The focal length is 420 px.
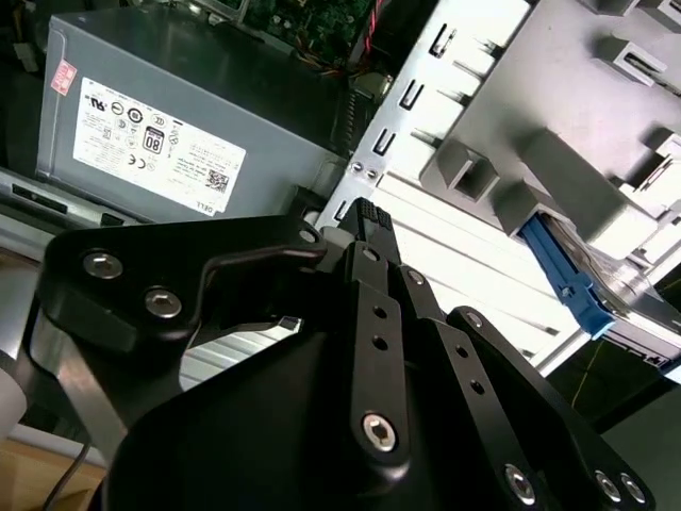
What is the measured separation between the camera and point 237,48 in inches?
10.33

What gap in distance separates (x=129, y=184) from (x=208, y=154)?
4.7cm

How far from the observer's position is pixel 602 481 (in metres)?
0.08

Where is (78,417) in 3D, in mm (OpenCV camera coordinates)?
(-49, 31, 77)

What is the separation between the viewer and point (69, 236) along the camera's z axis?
0.07 metres

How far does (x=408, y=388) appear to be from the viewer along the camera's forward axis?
8.8cm

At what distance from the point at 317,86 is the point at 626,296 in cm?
24.2

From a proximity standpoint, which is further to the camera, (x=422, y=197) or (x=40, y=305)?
(x=422, y=197)

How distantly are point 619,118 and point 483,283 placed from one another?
7.33 inches

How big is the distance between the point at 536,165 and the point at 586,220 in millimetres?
99

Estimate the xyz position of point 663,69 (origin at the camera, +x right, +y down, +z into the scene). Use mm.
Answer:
(222, -126, 286)

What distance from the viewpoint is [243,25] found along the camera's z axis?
0.28 meters

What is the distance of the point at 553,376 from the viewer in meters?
1.65

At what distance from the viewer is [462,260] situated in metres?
0.42

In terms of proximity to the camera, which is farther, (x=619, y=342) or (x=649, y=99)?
(x=649, y=99)

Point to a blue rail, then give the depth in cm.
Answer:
(564, 278), 28.0 cm

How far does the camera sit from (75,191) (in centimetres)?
21.5

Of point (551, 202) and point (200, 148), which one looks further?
point (551, 202)
